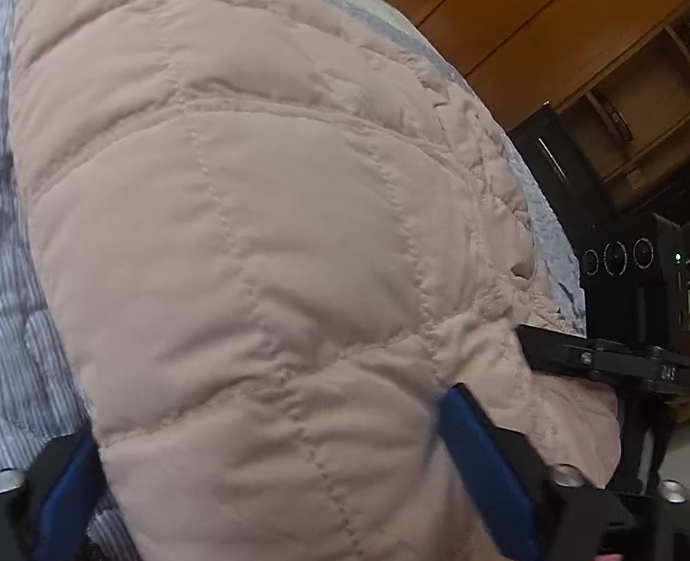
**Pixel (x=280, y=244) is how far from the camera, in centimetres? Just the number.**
8.8

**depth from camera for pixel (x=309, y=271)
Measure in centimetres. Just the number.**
8.9

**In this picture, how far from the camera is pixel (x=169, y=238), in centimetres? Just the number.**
8.0

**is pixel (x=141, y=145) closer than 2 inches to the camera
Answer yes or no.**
No.

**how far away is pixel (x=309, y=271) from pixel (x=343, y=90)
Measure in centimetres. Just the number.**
7.3

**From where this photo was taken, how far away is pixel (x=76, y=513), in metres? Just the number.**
0.068

